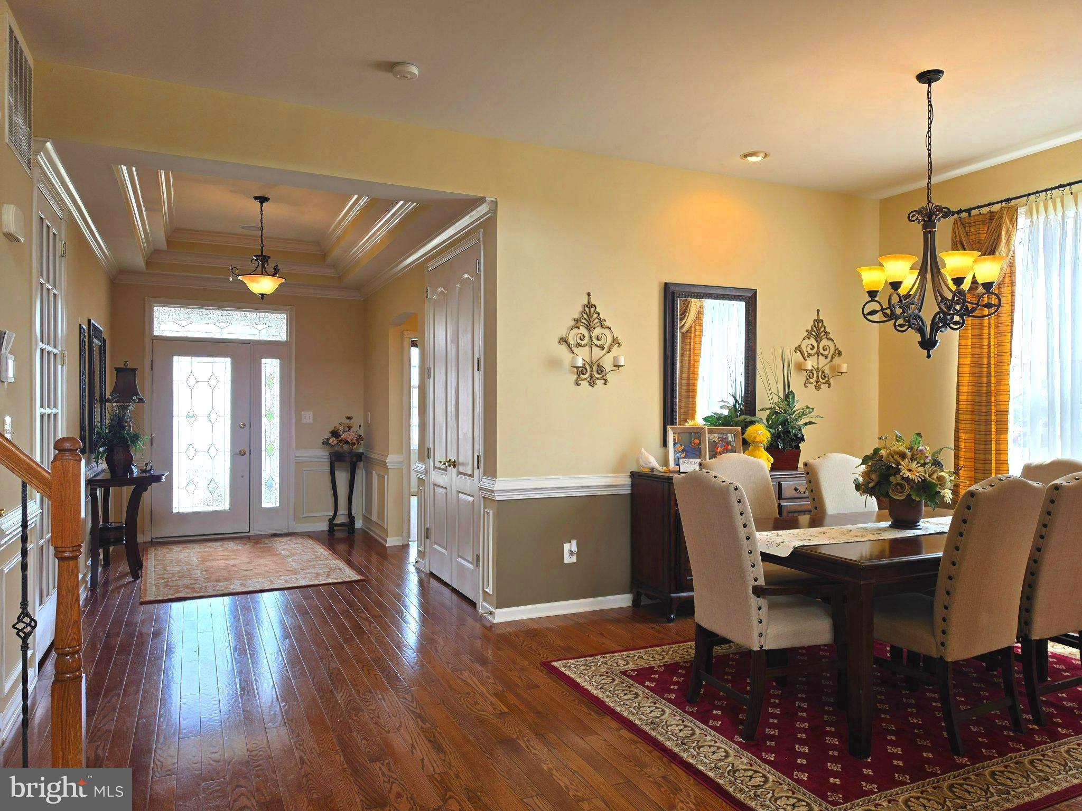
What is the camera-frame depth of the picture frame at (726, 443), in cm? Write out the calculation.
Opposite edges: (706, 443), (742, 443)
True span parallel to the image plane ~ 25.7 cm
Span in the image = 742 - 706 = 36 px
Focal length ~ 720 px
Distance = focal length * true span / span in the image = 720 * 25.7 / 36 = 514.0 cm
